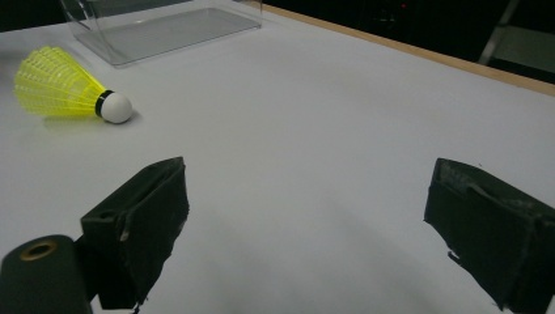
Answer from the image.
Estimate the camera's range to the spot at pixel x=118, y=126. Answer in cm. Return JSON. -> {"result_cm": 26.1}
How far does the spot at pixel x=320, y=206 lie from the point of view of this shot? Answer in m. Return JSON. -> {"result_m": 0.196}
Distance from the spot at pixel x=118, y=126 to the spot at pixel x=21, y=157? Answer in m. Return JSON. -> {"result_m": 0.075}
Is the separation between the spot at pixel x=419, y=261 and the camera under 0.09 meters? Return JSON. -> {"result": false}
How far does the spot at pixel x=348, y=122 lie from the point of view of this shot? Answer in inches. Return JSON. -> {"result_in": 10.7}
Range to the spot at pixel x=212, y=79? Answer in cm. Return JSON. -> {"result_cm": 33.2}
